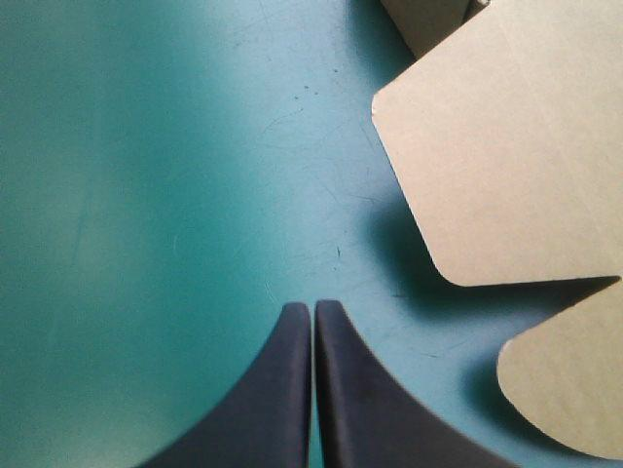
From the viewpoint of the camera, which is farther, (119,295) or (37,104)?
(37,104)

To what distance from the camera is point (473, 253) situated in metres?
0.242

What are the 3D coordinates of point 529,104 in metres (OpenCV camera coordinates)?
(0.103, -0.049, 0.227)

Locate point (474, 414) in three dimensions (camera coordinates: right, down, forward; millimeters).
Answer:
(97, 119, 282)

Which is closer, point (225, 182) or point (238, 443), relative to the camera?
point (238, 443)

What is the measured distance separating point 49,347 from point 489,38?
314 millimetres

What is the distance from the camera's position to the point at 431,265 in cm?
32.4

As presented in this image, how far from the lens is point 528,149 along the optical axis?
0.228 m

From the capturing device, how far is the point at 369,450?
2.39 inches

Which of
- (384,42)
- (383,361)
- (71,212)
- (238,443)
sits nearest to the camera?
(238,443)

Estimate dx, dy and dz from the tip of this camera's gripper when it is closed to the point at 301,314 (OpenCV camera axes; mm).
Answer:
(-3, -8, -13)

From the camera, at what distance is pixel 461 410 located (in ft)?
0.928

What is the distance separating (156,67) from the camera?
41.3 cm

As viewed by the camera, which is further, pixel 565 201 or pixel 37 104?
pixel 37 104

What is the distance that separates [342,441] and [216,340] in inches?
10.12

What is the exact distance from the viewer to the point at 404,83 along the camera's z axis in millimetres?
263

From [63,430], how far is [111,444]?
0.101ft

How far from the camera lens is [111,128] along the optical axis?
38.7 centimetres

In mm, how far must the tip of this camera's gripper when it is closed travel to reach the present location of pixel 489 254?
148

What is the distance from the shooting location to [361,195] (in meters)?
0.350

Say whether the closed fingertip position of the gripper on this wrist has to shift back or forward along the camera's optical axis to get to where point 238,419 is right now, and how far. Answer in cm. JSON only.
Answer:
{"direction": "back", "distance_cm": 5.0}

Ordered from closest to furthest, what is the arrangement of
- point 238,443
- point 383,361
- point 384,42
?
point 238,443, point 383,361, point 384,42

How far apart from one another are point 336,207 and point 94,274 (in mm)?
173

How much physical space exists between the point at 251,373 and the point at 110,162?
0.328 meters

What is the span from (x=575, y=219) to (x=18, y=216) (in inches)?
14.05

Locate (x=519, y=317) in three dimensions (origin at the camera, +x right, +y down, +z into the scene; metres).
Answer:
(0.133, 0.068, 0.306)

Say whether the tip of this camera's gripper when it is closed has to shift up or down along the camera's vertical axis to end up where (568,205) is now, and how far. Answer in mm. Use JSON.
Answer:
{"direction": "up", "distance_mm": 34}
